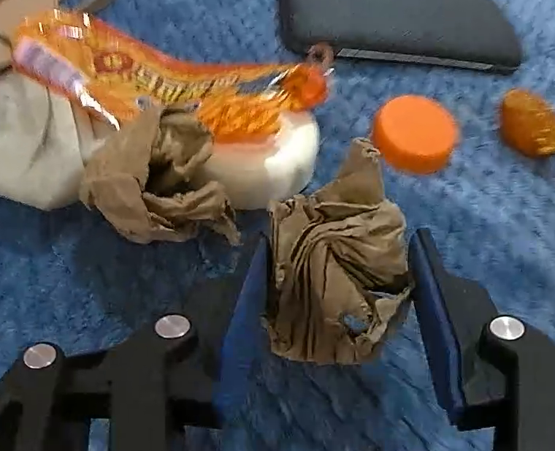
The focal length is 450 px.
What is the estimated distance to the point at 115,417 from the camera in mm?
62

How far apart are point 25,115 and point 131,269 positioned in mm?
79

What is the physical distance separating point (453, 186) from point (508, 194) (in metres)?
0.03

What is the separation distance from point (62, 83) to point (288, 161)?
9.9cm

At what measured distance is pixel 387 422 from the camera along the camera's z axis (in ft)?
0.43

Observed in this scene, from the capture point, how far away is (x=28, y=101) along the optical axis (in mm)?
164

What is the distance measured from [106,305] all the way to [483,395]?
121mm

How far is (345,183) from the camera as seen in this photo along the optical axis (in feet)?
0.39

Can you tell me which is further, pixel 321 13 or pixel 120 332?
pixel 321 13

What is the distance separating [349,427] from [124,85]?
160mm

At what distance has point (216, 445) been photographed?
0.408ft

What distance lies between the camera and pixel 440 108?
204 millimetres

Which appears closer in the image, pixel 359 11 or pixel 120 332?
pixel 120 332

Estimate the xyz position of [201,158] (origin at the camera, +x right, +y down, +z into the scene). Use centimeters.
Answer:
(-2.5, -2.2, 14.9)

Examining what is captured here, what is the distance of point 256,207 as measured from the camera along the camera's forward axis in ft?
0.57

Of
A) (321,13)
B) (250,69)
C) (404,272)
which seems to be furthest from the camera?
(321,13)

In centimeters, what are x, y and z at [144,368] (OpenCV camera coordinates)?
(-2.3, 2.6, 7.4)

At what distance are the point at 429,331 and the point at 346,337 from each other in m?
0.02

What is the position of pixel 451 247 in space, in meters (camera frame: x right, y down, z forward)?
(0.069, 0.010, 0.172)

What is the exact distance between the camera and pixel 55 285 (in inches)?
5.77

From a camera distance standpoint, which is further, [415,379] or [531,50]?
[531,50]

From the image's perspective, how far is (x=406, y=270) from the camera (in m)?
0.11

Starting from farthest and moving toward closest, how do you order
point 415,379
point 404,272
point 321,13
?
point 321,13
point 415,379
point 404,272
